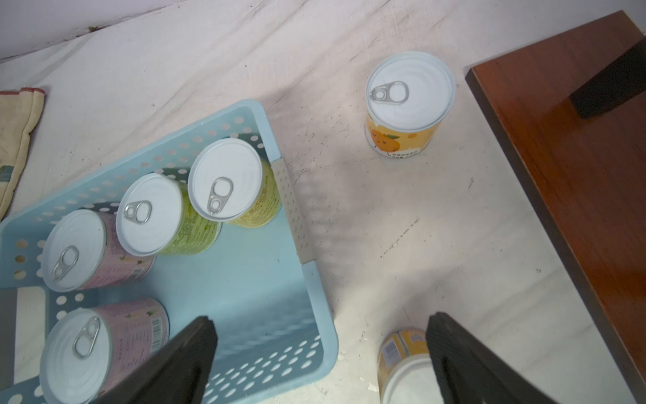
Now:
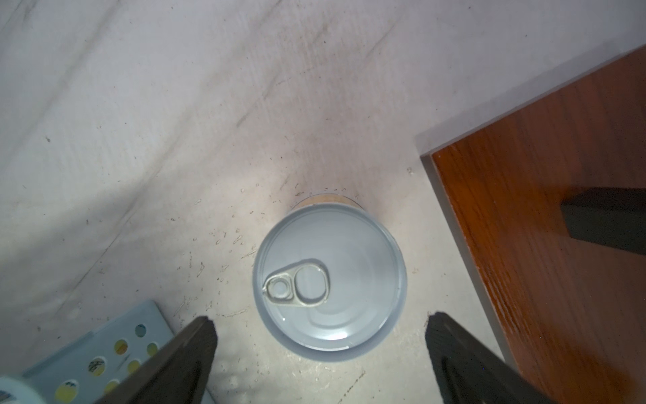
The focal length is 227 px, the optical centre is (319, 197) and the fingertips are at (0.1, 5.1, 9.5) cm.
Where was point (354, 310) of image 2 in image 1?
[421, 108]
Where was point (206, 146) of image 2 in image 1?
[330, 70]
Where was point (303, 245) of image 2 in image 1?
[395, 74]
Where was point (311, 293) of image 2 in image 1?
[397, 98]
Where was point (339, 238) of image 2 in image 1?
[415, 70]
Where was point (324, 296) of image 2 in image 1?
[404, 100]
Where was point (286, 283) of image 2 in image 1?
[383, 92]
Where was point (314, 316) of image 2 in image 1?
[397, 110]
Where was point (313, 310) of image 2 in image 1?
[397, 107]
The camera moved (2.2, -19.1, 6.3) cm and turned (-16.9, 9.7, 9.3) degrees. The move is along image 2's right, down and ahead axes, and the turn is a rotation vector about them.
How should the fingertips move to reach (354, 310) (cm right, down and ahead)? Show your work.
Same point in image 1: (421, 108)
Lens distortion: small
With the camera's turn undone = (421, 108) rotated by (16.9, -9.7, -9.3) degrees = (369, 11)
Parallax in y = 11 - 310 = -299 px
Pixels from centre = 11 - 197 = -186 px
Depth = (focal length * move down - pixels from centre * move ahead) / parallax = (227 * (-19.1) - (-186) * 6.3) / (-299) = (-4335.7 - (-1171.8)) / (-299) = -3163.9 / (-299) = 10.6 cm
Right of the camera ~ 1.7 cm
Down from the camera ~ 4.9 cm
From the fingertips = (right, down, depth) - fingertips = (1.7, 4.9, 10.6) - (0.1, 5.1, 9.5) = (1.6, -0.2, 1.1) cm
Between the fingers? maybe
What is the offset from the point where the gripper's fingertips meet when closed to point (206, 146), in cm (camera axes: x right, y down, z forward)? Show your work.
Same point in image 1: (330, 70)
Lens distortion: small, but non-square pixels can throw off triangulation
Estimated depth ~ 16.9 cm
Right of the camera ~ -8.4 cm
Down from the camera ~ -3.5 cm
From the fingertips = (right, down, depth) - fingertips = (-8.4, -3.5, 16.9) - (0.1, 5.1, 9.5) = (-8.5, -8.6, 7.4) cm
Between the fingers? no
